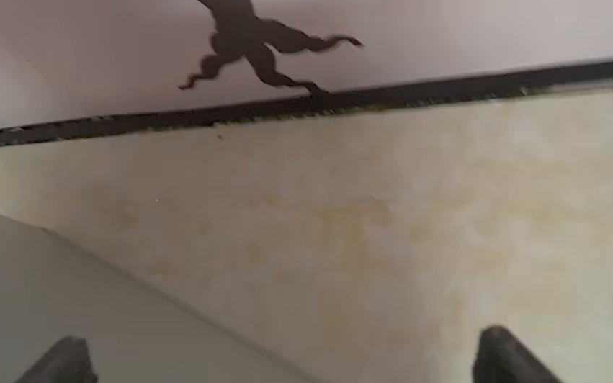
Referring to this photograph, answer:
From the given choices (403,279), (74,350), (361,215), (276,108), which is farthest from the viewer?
(276,108)

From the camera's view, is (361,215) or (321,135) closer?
(361,215)

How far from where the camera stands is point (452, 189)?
471mm

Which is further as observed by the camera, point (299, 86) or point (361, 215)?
point (299, 86)

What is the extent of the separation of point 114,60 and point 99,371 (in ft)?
1.477

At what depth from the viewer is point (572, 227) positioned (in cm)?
42.5

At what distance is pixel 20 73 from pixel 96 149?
0.463 ft

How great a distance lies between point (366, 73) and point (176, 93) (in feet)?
0.857

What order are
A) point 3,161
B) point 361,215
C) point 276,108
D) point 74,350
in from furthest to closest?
point 3,161 > point 276,108 > point 361,215 > point 74,350

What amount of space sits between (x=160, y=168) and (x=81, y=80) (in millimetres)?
166

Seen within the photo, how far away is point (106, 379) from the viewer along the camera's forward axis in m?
0.221

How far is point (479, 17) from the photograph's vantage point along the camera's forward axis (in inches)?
17.66

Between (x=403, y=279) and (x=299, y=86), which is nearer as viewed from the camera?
(x=403, y=279)

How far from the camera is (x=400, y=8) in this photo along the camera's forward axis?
45.0 cm

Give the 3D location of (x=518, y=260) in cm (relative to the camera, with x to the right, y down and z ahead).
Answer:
(17.5, 4.9, 43.5)

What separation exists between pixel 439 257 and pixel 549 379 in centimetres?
38.3

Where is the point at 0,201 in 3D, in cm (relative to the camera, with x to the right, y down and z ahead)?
(-46.6, 1.0, 73.2)

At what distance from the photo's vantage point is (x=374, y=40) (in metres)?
0.495

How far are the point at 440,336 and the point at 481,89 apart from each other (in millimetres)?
226

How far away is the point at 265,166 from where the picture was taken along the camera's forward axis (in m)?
0.560

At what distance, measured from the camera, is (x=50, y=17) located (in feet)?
1.678

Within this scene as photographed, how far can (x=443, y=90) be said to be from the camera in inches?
20.41

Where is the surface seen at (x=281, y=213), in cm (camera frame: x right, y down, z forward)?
(-2.9, 1.7, 53.5)
